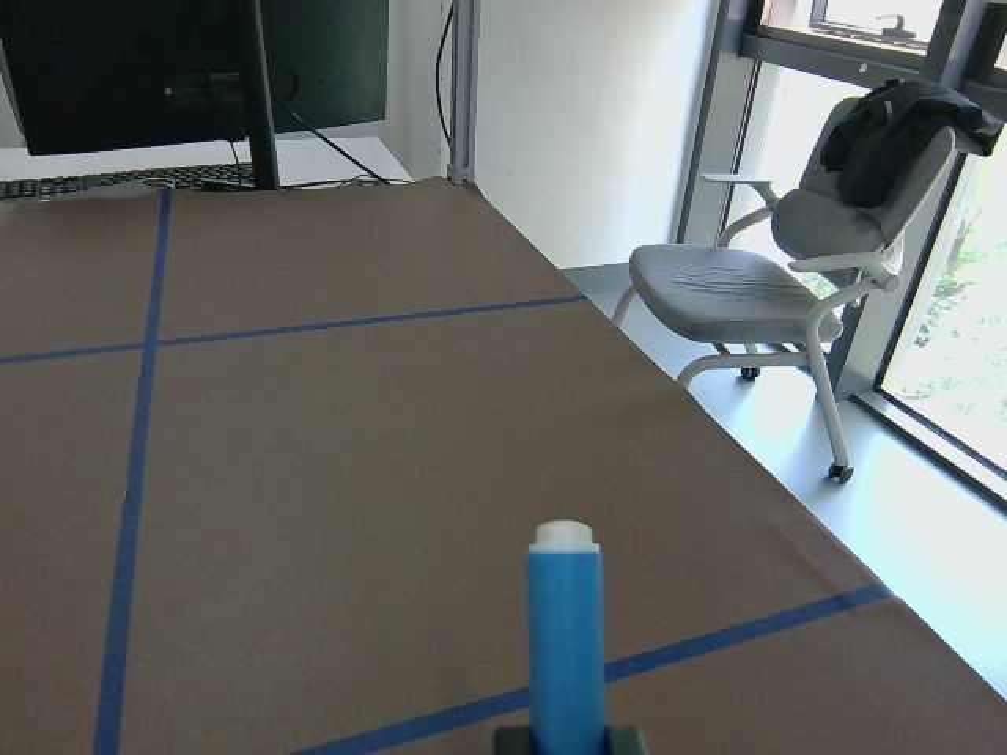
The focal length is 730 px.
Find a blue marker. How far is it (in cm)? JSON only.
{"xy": [564, 559], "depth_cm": 15.7}
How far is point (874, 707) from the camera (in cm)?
34.9
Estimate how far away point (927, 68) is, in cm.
187.7
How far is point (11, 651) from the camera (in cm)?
34.9
